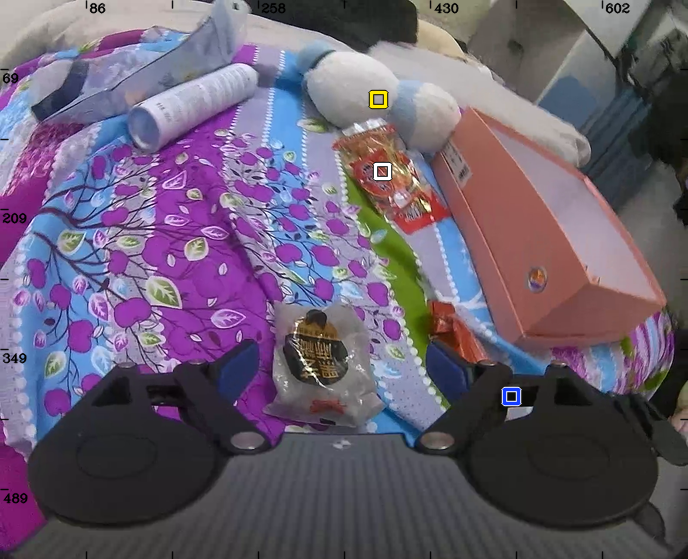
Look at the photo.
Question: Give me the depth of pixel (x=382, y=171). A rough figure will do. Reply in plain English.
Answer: Pixel (x=382, y=171) sits about 366 mm away.

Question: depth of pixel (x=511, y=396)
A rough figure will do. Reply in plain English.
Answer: 85 mm.

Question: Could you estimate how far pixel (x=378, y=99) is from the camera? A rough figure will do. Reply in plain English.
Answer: I'd say 395 mm.

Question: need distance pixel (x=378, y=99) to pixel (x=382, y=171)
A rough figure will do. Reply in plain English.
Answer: ~120 mm

